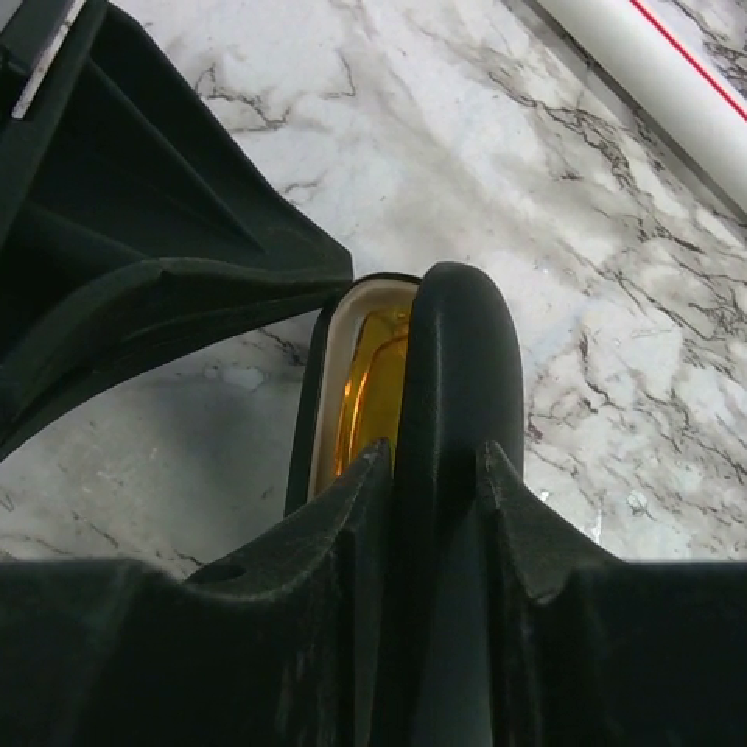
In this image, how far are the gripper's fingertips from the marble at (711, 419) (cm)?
around 12.7 cm
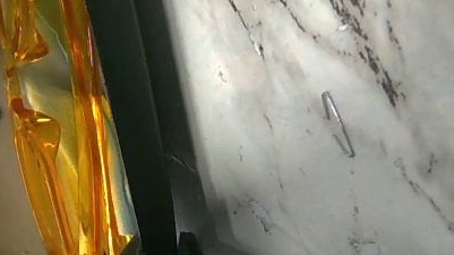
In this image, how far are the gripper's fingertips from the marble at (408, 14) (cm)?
around 10.4 cm
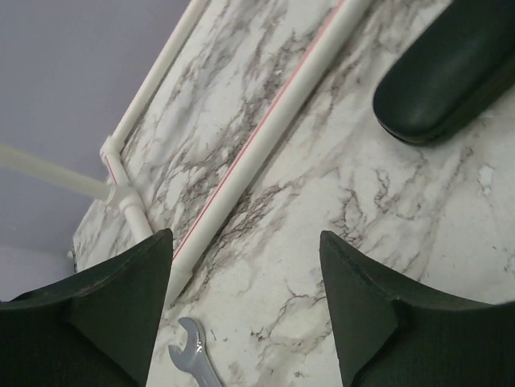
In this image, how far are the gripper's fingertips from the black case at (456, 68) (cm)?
around 16.3 cm
